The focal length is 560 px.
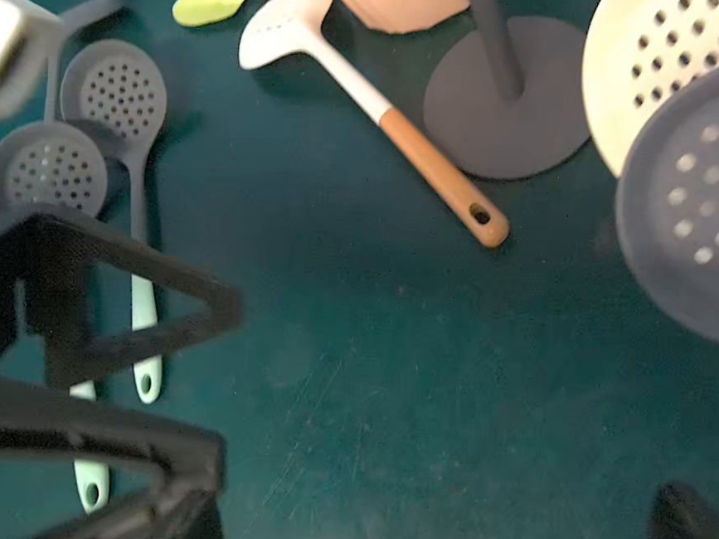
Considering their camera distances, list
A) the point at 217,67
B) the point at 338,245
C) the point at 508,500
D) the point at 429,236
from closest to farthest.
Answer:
the point at 508,500 < the point at 429,236 < the point at 338,245 < the point at 217,67

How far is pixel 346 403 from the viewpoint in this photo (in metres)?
0.374

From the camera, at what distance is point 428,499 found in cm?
33.2

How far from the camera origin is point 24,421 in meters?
0.136

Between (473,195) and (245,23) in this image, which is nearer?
(473,195)

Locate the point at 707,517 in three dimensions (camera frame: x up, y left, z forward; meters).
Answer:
(-0.034, -0.053, 0.083)

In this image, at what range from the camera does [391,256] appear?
397 millimetres

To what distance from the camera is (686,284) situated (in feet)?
0.646

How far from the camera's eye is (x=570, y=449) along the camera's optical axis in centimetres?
30.9

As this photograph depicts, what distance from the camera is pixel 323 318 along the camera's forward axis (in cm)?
40.2

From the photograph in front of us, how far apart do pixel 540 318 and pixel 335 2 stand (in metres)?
0.350

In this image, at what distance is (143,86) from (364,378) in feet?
1.143

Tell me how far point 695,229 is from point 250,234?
336mm

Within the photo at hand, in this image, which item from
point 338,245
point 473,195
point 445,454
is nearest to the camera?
point 445,454

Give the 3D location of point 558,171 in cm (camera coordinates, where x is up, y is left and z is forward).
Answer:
(6.4, -13.9, 36.8)

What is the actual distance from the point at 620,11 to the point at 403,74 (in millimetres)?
250

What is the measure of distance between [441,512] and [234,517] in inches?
5.33

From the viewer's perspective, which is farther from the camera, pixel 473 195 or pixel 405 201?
pixel 405 201

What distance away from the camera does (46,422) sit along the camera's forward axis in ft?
0.453

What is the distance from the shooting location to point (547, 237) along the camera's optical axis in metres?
0.355

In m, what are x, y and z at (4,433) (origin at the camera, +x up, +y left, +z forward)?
(-0.033, 0.079, 0.141)

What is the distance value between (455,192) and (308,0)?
233 mm

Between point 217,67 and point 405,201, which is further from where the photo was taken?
point 217,67
